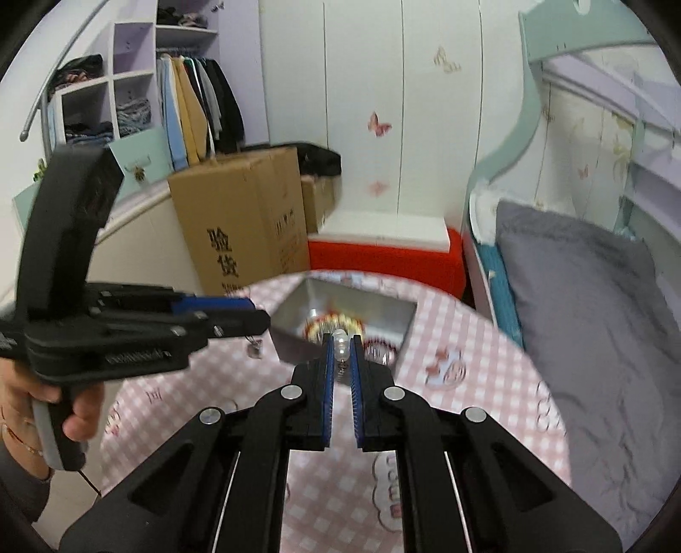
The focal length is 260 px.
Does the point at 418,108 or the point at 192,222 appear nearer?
the point at 192,222

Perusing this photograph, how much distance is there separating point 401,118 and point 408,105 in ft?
0.261

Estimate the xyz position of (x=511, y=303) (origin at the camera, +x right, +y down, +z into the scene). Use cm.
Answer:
(55.6, 8.3, 72.1)

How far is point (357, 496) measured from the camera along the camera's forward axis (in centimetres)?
17.3

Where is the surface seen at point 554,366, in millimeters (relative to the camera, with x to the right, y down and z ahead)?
(522, 217, 454)

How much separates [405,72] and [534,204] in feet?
3.164

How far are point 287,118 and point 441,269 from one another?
44.08 inches

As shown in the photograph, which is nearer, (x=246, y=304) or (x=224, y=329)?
(x=224, y=329)

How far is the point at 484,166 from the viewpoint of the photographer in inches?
43.29

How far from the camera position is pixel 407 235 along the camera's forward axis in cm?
118.7

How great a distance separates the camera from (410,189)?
1.318 metres

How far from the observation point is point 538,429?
19.2 centimetres

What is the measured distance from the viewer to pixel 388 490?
0.575 feet

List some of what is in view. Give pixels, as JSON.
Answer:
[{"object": "pearl necklace", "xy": [339, 340]}]

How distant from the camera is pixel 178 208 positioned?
879 millimetres

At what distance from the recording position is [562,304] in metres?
0.594

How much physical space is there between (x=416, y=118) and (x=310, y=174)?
1.966 feet

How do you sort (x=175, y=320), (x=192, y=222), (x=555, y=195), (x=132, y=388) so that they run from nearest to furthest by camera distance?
(x=175, y=320) < (x=132, y=388) < (x=192, y=222) < (x=555, y=195)
